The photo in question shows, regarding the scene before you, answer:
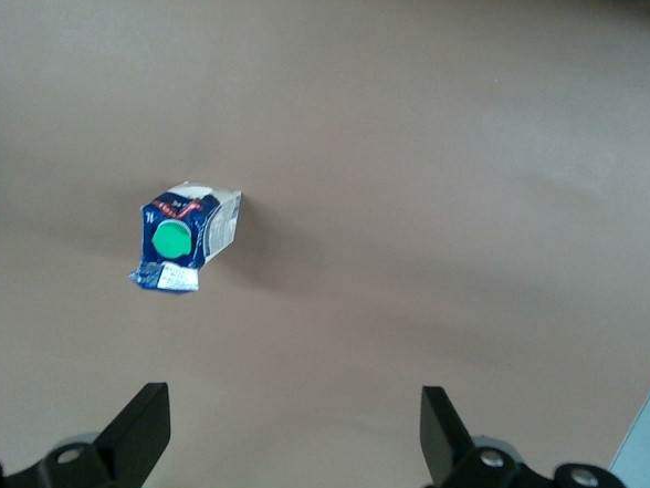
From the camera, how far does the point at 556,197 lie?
577mm

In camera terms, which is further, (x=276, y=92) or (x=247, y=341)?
(x=247, y=341)

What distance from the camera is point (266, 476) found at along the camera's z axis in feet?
2.218

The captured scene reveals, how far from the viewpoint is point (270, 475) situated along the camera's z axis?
2.217ft

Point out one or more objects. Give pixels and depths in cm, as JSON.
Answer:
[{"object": "milk", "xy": [181, 239], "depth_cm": 38.2}]

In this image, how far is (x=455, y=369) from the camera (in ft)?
2.092

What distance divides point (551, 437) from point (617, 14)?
610 mm

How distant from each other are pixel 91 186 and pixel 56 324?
20.9cm

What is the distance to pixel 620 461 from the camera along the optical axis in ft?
2.265

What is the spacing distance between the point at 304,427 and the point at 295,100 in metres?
0.478

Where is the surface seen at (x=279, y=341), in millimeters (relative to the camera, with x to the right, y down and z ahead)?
(-66, 140, 619)

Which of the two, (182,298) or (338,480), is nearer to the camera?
(182,298)

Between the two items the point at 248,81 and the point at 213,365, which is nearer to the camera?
the point at 248,81

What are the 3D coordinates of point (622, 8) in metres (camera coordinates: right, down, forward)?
(0.369, -0.292, 0.521)

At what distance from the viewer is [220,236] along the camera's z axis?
1.672ft

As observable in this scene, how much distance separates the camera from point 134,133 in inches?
21.38

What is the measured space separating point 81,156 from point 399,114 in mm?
413

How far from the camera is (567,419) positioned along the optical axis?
2.181 ft
